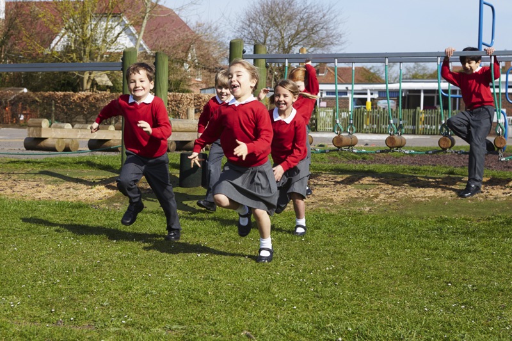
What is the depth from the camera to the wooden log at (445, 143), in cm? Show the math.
Edges: (437, 142), (455, 142)
Physical size across the line of sight ≈ 24.2 cm
Size in the image = 455 − 437 = 18 px
Focal length ≈ 640 px
Distance = focal length × physical size ÷ size in the image = 640 × 24.2 ÷ 18 = 860.4 cm
